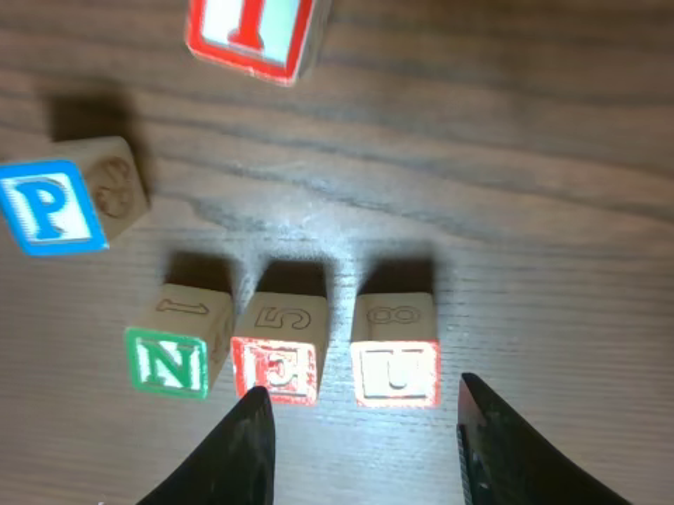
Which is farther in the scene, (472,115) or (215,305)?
(215,305)

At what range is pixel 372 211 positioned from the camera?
165 millimetres

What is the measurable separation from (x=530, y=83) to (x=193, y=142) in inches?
4.47

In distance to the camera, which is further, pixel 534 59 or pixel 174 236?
pixel 174 236

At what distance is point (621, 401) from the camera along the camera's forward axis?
0.191 metres

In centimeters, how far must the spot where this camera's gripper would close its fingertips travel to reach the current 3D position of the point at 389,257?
8.5

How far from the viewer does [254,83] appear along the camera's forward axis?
0.149 meters

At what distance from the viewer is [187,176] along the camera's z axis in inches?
6.55

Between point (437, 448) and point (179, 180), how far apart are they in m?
0.165

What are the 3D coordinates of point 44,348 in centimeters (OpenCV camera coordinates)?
(-13.4, 4.4, 21.2)

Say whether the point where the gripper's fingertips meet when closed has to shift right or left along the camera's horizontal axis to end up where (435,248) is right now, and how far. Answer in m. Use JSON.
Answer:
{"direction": "right", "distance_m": 0.034}

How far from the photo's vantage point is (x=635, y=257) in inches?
6.35

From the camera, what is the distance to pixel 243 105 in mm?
153

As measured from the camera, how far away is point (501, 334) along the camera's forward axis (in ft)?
0.597

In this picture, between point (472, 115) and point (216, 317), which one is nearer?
point (472, 115)

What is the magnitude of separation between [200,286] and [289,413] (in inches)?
2.96

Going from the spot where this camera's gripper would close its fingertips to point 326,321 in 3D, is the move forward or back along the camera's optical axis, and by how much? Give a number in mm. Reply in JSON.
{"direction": "forward", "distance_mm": 85}

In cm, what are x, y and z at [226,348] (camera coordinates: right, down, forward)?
(-4.4, 3.9, 18.5)

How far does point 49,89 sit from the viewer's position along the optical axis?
0.158m

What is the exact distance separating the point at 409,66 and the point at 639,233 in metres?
0.100

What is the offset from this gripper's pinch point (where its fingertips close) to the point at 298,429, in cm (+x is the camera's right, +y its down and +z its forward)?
(-2.1, 5.1, 12.4)

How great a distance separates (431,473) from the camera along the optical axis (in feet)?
0.729

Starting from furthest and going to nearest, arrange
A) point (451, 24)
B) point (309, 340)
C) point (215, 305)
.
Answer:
point (215, 305) → point (309, 340) → point (451, 24)

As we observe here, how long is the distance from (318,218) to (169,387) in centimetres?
8.5

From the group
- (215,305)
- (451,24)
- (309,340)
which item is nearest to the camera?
(451,24)

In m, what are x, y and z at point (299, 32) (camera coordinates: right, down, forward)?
(-0.009, -0.055, 0.113)

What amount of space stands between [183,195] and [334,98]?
0.219 feet
